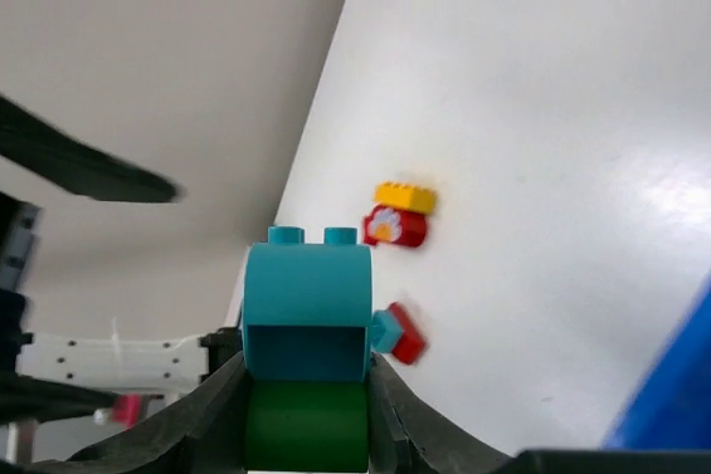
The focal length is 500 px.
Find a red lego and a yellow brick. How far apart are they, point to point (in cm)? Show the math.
Red lego: at (412, 345), depth ≈ 48.8 cm
Yellow brick: at (409, 198), depth ≈ 48.3 cm
Offset across the image ≈ 14.4 cm
Depth offset = 48.8 - 48.3 = 0.5 cm
Straight-line distance = √(offset across the image² + depth offset²) = √(14.4² + 0.5²) = 14.4 cm
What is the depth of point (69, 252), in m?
0.788
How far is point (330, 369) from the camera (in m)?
0.130
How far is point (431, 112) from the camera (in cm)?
51.3
